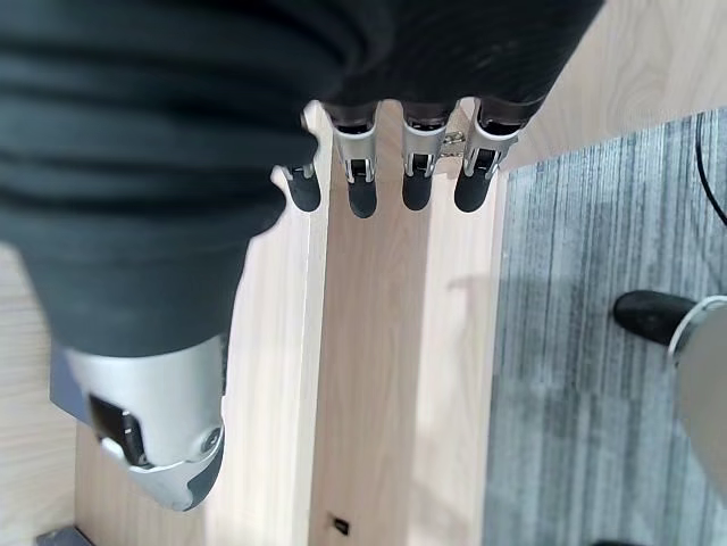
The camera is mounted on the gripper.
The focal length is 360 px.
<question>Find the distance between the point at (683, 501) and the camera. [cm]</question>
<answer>Around 47.8 cm.</answer>
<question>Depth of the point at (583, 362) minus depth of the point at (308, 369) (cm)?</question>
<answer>Around 33.2 cm.</answer>
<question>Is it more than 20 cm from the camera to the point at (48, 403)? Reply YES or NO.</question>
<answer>YES.</answer>
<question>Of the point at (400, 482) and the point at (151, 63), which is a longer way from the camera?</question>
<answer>The point at (400, 482).</answer>
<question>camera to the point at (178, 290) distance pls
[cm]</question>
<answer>Around 5.0 cm.</answer>
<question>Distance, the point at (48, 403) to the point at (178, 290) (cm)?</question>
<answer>Around 46.6 cm.</answer>
